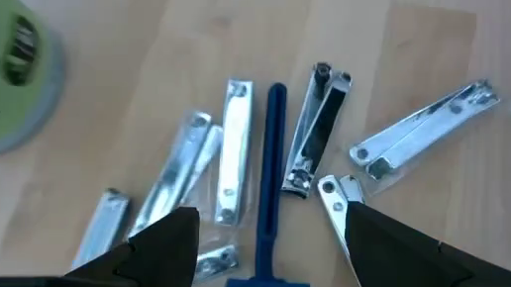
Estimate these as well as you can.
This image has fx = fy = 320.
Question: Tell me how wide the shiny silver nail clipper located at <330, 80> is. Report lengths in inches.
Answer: It measures about 0.7 in.

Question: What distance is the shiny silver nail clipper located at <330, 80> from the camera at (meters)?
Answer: 0.180 m from the camera.

